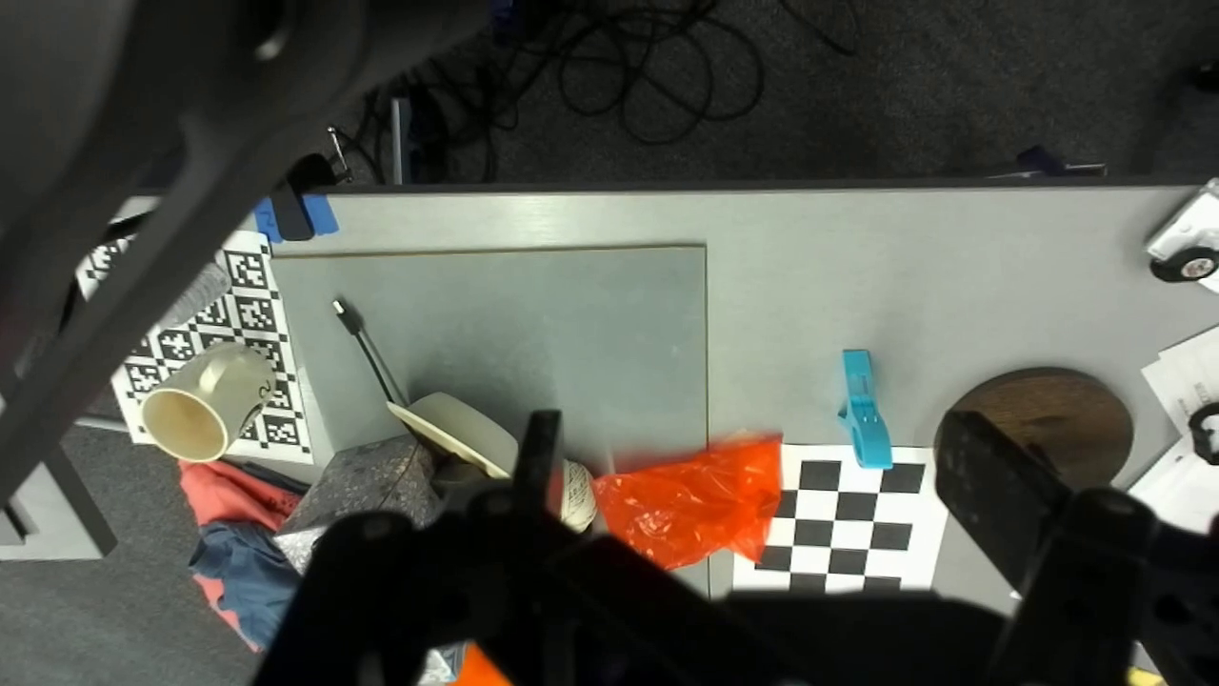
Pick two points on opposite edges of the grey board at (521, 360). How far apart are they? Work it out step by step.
Physical span: about 42.0 cm
Edges: (305, 366), (704, 355)
Span in pixels = sqrt((704 - 305)^2 + (366 - 355)^2) = 399 px
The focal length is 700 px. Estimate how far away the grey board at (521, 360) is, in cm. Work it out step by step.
Distance from the camera = focal length * physical span / span in pixels = 700 * 42.0 / 399 = 73.7 cm
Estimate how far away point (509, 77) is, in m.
1.316
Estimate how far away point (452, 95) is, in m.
1.340
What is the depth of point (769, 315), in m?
0.641
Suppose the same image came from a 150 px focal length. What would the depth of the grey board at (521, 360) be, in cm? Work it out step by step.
Distance from the camera = focal length * physical span / span in pixels = 150 * 42.0 / 399 = 15.8 cm
